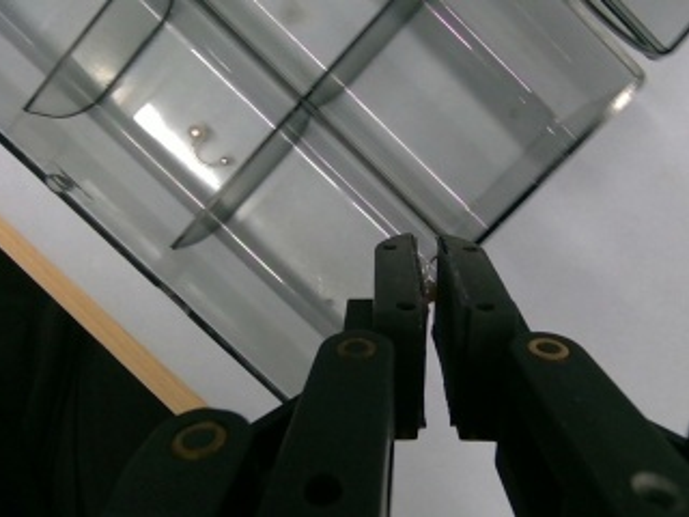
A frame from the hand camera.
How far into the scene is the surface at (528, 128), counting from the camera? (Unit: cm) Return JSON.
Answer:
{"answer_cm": 14.9}
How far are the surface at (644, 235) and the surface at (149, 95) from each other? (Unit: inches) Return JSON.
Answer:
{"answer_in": 6.9}
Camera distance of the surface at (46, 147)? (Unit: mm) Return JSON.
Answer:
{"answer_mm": 142}
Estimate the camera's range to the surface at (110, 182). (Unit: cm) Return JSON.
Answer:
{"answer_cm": 16.6}
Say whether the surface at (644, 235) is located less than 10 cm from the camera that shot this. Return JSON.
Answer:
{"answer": false}
